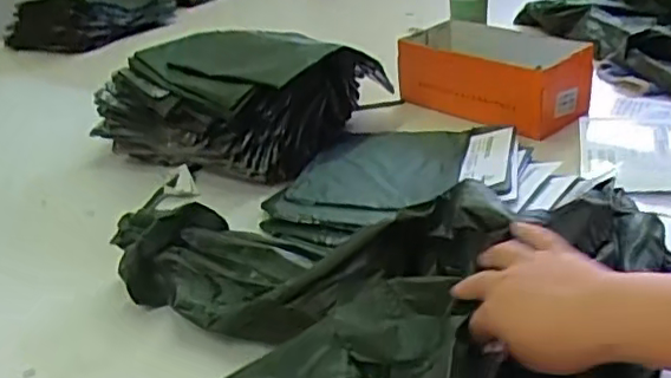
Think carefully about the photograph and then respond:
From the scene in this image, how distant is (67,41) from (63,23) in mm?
54

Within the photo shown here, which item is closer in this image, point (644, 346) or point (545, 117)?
point (644, 346)

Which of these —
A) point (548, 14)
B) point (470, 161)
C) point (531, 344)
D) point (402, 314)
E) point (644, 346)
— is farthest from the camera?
point (548, 14)

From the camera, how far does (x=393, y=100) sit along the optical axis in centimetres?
124.2

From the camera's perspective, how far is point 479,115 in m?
1.22

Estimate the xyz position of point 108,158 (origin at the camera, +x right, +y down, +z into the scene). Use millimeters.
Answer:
(-374, -50, 1126)

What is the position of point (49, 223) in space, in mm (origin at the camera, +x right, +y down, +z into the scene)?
(-441, 54, 1055)

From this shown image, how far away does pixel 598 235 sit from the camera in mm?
681

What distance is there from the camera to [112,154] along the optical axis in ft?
3.69

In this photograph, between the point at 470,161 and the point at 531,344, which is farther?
the point at 470,161

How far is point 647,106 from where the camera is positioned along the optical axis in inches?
48.05

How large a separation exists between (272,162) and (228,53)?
0.700 ft

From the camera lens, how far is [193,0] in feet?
6.45

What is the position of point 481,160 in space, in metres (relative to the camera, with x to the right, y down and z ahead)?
(0.210, -0.042, 0.987)

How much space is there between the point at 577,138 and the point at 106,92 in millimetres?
819

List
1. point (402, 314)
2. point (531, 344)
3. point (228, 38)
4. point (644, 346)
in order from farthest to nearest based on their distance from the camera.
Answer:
point (228, 38) → point (402, 314) → point (531, 344) → point (644, 346)

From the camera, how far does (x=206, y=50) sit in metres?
1.09

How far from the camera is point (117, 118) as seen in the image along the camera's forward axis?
3.624 feet

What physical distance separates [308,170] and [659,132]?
2.129 ft

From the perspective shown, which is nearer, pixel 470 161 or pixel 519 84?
pixel 470 161

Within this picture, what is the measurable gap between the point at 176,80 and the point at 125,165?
0.18 metres

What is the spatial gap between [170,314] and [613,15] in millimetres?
1278

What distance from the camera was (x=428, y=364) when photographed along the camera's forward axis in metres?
0.60
